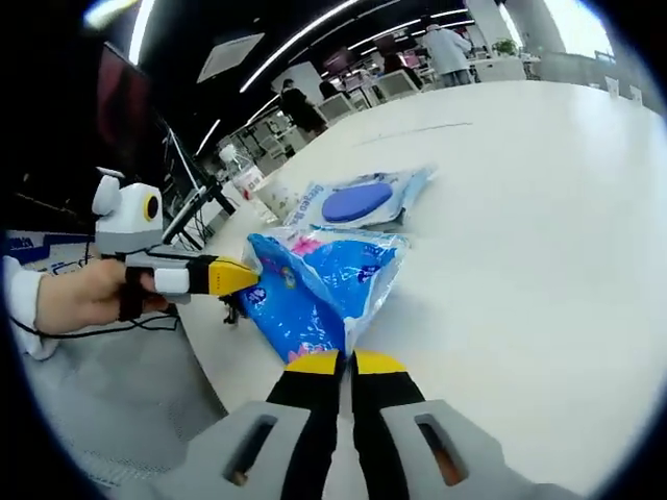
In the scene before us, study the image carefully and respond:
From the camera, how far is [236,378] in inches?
7.29

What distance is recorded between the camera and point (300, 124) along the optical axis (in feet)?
10.454

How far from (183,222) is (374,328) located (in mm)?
716

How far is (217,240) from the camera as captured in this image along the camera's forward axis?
59.1 cm

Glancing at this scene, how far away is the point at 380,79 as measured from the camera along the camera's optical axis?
1997 mm

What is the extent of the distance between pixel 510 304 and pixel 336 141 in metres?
0.723

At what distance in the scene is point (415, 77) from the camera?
1.912 metres

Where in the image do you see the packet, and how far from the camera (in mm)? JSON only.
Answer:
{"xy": [318, 286], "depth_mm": 135}

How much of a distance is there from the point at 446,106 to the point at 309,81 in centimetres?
551.9

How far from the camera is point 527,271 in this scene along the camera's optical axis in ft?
0.392

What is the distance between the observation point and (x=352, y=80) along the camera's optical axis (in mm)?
2741

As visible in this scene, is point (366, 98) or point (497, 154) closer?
point (497, 154)

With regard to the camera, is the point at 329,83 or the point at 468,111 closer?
the point at 468,111

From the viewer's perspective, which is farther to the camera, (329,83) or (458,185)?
(329,83)

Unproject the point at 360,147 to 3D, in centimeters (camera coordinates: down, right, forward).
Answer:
(-26.4, 4.0, 50.0)

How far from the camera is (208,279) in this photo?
15.6cm

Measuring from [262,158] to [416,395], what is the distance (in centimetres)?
546.1

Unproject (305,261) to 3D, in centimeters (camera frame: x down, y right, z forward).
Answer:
(0.6, -2.7, 15.7)
